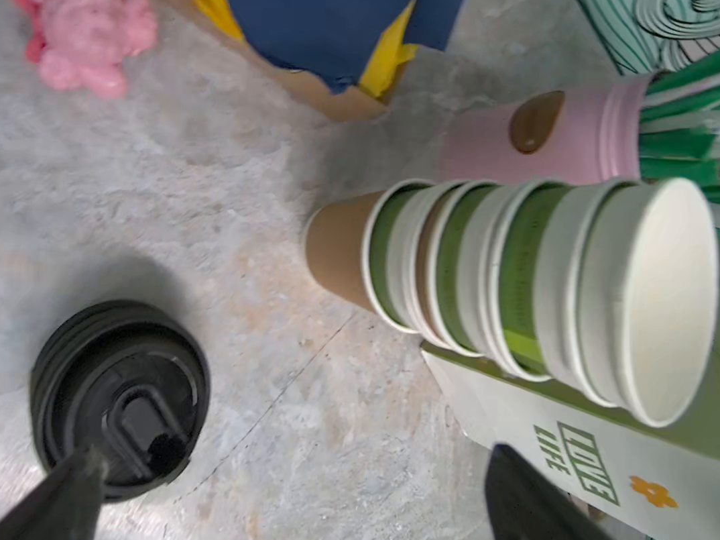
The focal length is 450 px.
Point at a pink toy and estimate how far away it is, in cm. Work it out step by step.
Position in the image: (92, 18)
Edge pixels: (32, 38), (149, 3)
Span in pixels = √((149 − 32)² + (38 − 3)²) = 122 px
True span ≈ 6.3 cm
Distance = focal length × true span ÷ span in pixels = 450 × 6.3 ÷ 122 = 23.2 cm
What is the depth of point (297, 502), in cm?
33.8
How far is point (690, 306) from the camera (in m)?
0.181
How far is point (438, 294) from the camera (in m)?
0.216
